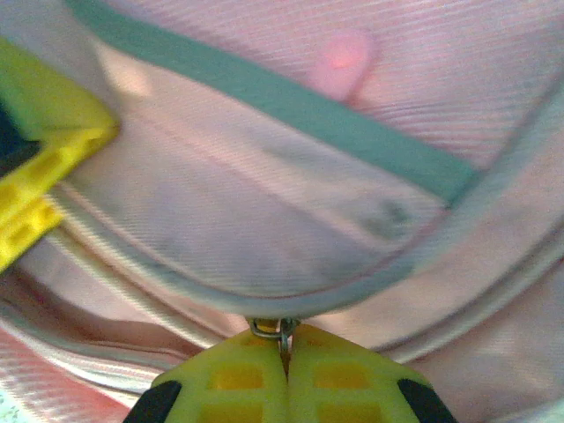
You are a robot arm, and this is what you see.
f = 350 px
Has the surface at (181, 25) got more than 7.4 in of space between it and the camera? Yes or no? no
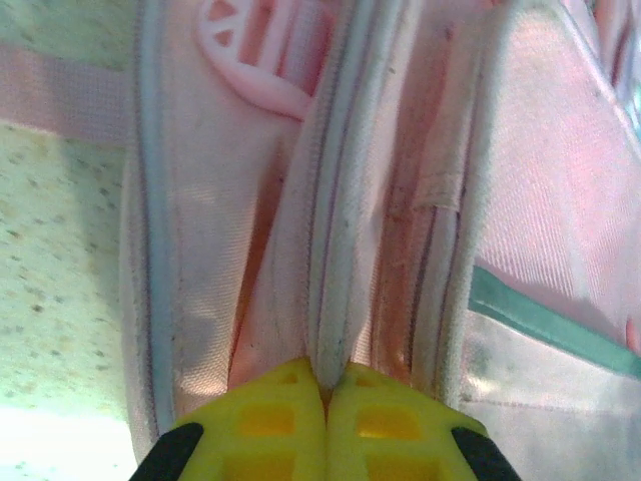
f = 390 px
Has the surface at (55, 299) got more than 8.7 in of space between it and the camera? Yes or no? no
